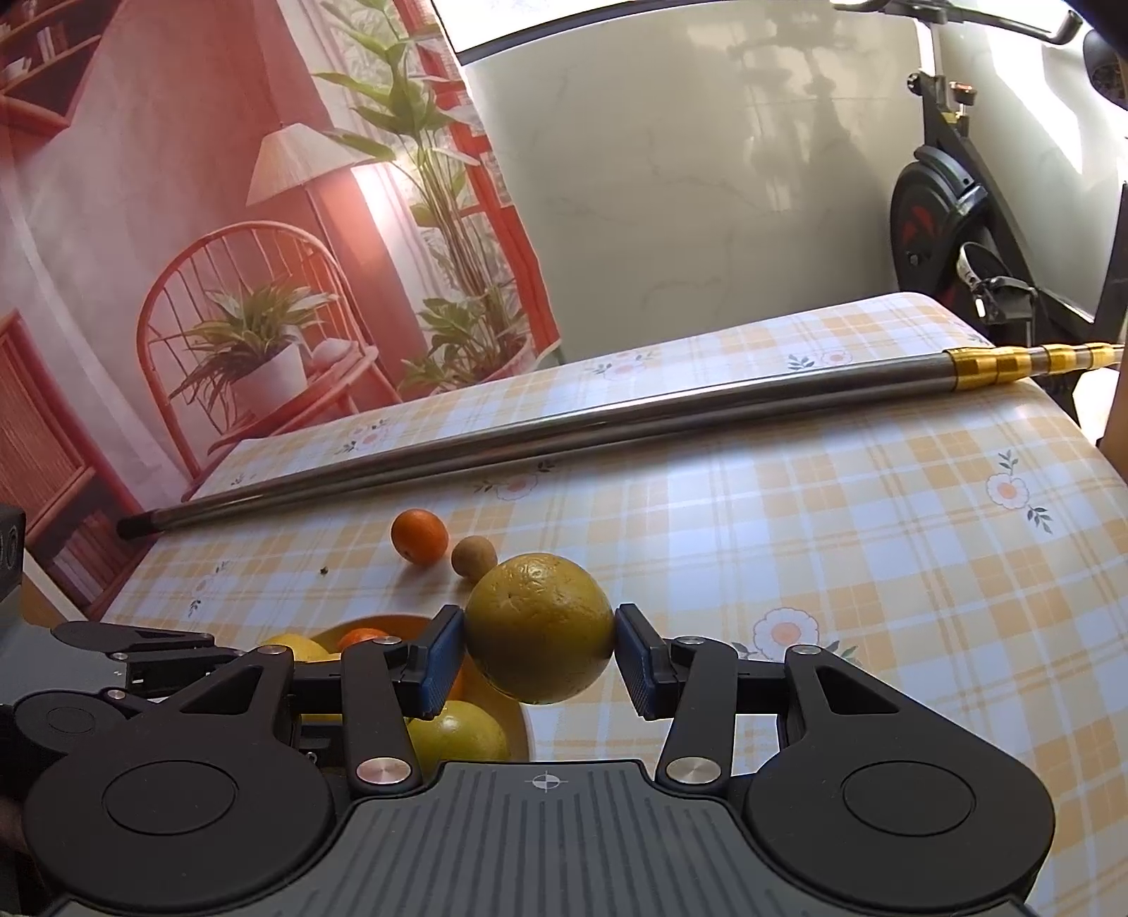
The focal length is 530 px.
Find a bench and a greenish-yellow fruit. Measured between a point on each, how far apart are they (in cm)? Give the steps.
Bench: pixel (847, 565), depth ≈ 23.0 cm
Greenish-yellow fruit: pixel (540, 628), depth ≈ 12.0 cm
Difference across the image ≈ 15.3 cm
Depth difference = 23.0 − 12.0 = 11.0 cm
Distance = √(difference across the image² + depth difference²) = √(15.3² + 11.0²) = 18.8 cm
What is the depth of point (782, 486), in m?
0.287
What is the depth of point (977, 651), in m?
0.164
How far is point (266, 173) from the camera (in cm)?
69.5
